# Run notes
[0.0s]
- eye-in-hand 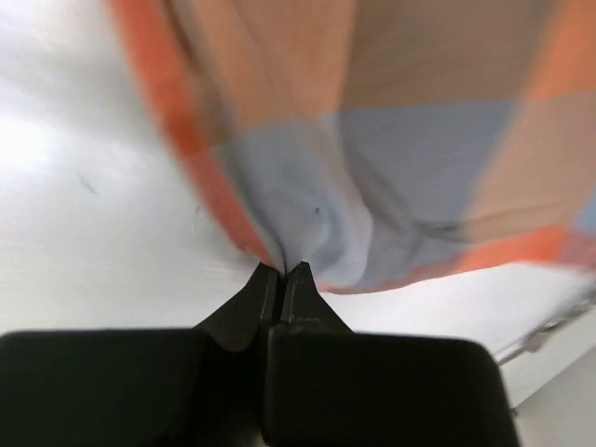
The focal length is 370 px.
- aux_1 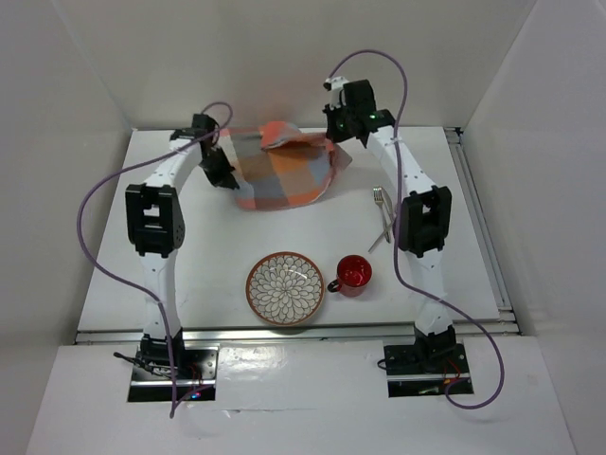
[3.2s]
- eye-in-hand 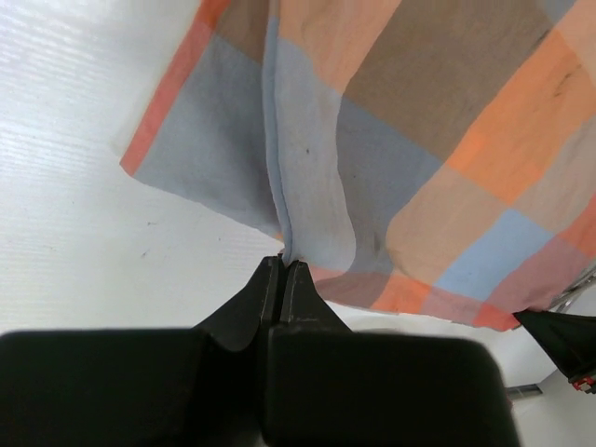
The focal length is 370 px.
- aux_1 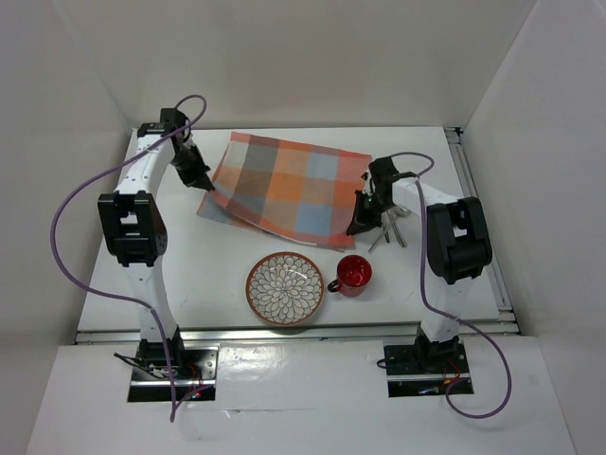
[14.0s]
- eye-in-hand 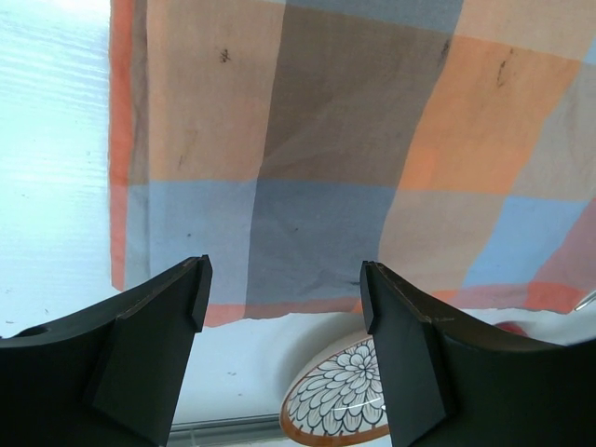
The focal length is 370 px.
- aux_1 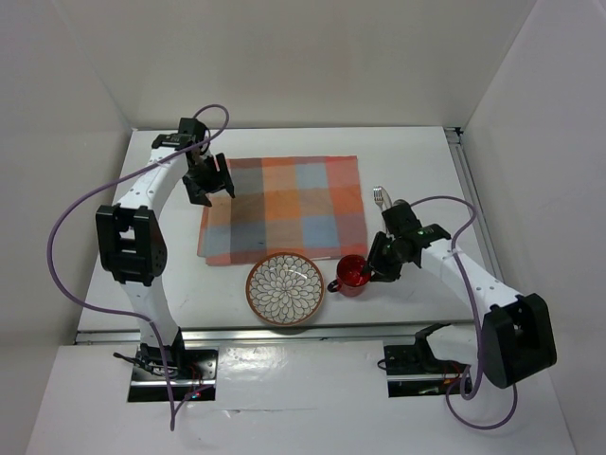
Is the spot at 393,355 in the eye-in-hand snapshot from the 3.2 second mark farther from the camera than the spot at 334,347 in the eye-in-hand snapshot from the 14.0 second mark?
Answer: no
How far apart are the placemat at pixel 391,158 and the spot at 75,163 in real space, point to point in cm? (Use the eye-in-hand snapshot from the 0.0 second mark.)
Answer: 14.3cm
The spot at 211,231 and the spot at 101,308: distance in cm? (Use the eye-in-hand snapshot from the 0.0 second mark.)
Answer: 7.0cm
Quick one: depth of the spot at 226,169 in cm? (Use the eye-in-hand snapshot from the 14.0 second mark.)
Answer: 23.1cm
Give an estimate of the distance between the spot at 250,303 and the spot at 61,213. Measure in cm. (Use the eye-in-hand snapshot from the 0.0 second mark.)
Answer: 10.1cm
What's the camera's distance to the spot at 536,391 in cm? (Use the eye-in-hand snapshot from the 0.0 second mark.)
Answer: 73.9cm
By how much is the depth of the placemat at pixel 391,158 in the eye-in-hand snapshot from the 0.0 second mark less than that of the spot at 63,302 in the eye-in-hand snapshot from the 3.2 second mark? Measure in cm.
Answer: 6.0cm
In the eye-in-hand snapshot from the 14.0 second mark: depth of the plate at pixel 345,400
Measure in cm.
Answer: 42.6cm
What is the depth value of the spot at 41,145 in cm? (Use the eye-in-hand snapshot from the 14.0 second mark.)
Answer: 20.0cm
